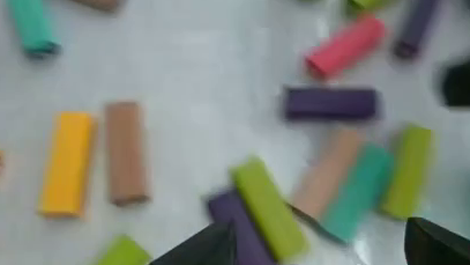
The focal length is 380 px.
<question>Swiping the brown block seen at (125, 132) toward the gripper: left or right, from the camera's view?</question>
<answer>Right</answer>
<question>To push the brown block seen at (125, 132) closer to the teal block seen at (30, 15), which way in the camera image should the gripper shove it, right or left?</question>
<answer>Left</answer>
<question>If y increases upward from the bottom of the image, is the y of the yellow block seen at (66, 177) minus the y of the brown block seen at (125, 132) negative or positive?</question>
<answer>Negative</answer>
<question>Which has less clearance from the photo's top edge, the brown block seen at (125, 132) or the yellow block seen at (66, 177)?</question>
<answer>The brown block</answer>
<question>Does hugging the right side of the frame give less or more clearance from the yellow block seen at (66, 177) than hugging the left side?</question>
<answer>More</answer>
